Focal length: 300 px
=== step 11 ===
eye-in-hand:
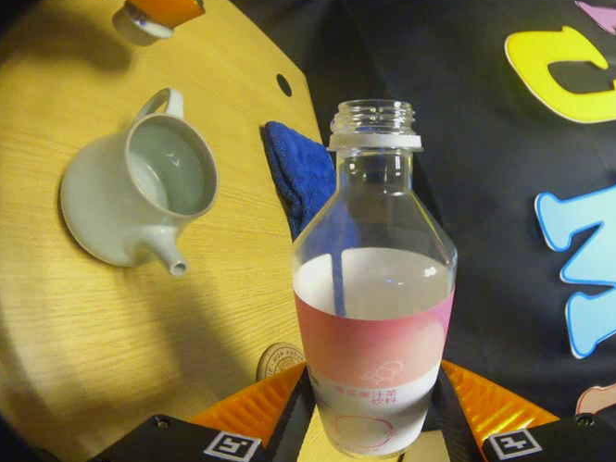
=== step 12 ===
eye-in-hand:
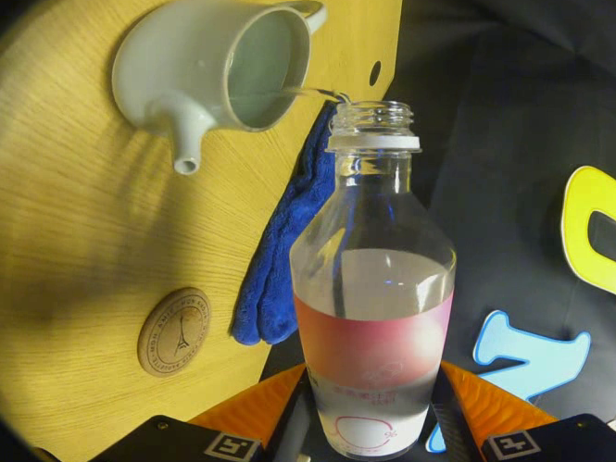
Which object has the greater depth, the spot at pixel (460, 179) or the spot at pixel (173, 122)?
spot at pixel (460, 179)
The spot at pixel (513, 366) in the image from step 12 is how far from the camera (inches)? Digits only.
15.2
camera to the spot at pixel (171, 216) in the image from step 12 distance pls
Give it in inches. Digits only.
7.8
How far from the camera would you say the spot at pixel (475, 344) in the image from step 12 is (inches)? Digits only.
16.6
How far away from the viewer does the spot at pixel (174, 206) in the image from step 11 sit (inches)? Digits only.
6.2
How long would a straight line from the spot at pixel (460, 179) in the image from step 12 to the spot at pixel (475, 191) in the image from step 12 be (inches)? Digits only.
1.6
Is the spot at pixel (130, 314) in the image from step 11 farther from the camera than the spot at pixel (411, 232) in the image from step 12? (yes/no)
Yes.
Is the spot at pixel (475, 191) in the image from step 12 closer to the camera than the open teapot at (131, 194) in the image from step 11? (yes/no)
No.
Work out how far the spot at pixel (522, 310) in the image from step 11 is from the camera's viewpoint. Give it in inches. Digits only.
15.5
